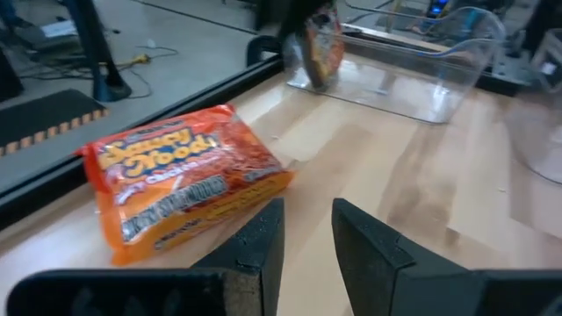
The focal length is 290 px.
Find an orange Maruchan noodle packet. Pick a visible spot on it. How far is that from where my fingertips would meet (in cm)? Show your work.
Where the fingertips would meet: at (309, 210), depth ≈ 11.0 cm
Orange Maruchan noodle packet: at (182, 171), depth ≈ 21.7 cm
Ahead = object depth - fingertip depth = 21.7 - 11.0 = 10.7 cm
Right of the fingertips ≈ -8.7 cm
Down from the fingertips ≈ -1.1 cm
Distance = √(ahead² + right² + down²) = √(10.7² + (-8.7)² + (-1.1)²) = 13.8 cm
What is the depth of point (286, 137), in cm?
31.1
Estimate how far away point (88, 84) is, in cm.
204.6
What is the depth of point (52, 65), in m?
2.202
